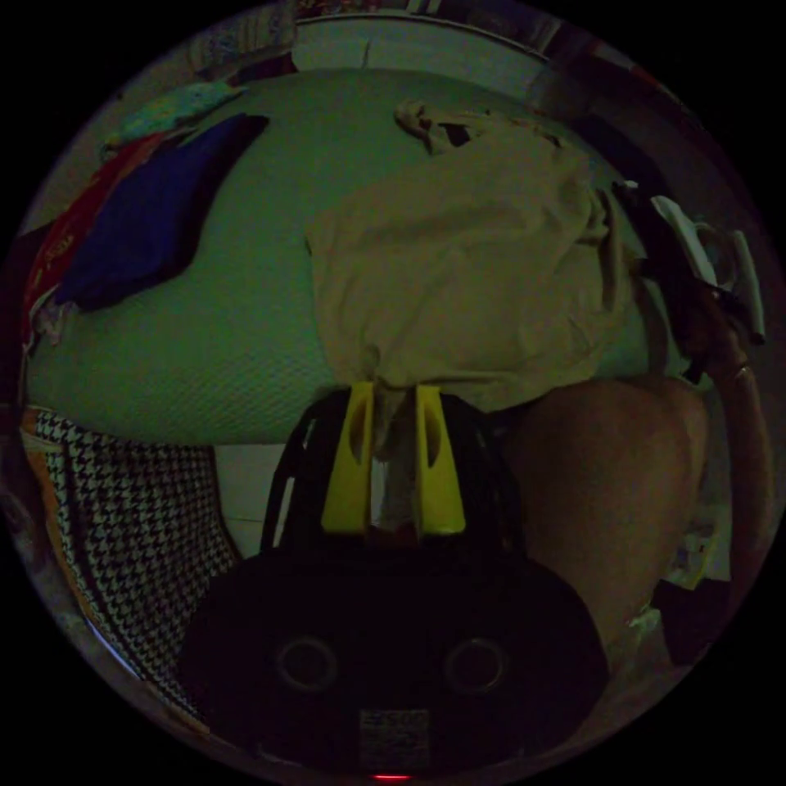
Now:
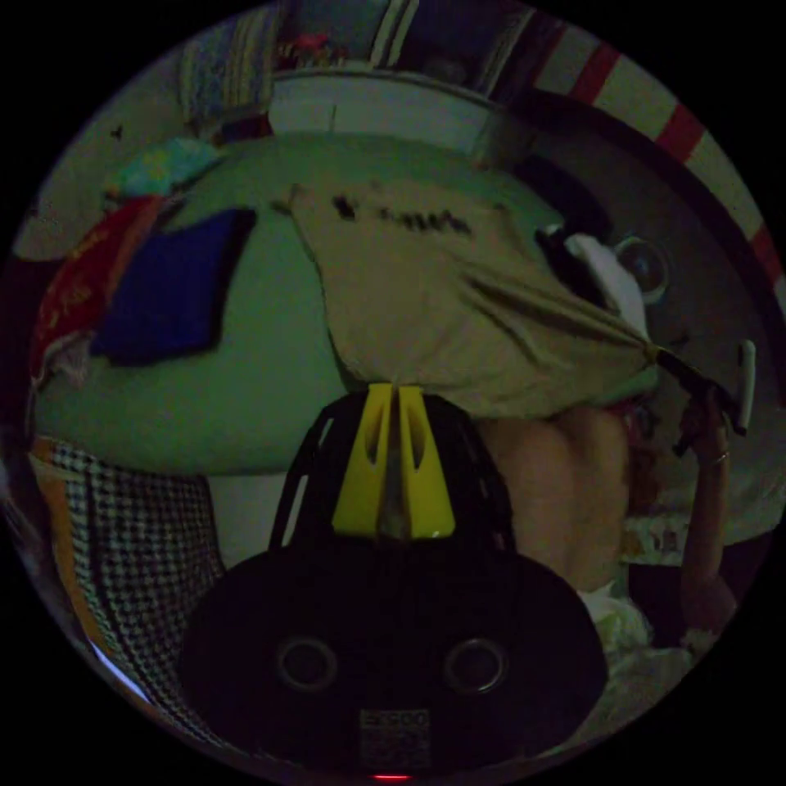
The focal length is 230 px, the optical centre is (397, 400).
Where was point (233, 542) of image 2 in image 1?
[236, 503]
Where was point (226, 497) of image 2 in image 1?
[227, 456]
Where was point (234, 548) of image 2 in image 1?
[237, 508]
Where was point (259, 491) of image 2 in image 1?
[263, 451]
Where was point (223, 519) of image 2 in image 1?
[224, 480]
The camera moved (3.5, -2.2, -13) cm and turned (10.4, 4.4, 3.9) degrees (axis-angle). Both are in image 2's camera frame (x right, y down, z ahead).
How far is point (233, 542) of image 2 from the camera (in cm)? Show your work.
Same point in image 1: (236, 503)
Lens distortion: too large to triangulate
Depth ≈ 67.2 cm
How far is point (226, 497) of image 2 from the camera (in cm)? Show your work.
Same point in image 1: (227, 456)
Lens distortion: too large to triangulate
Depth ≈ 71.1 cm
